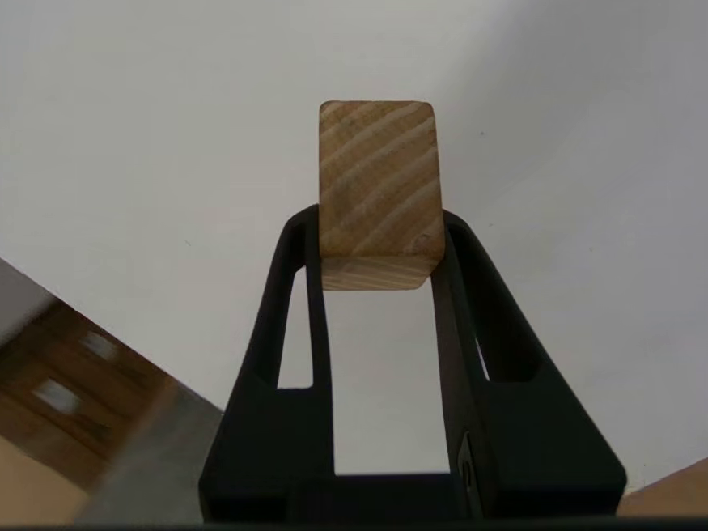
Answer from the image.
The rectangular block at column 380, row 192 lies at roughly 0.11 metres from the camera.
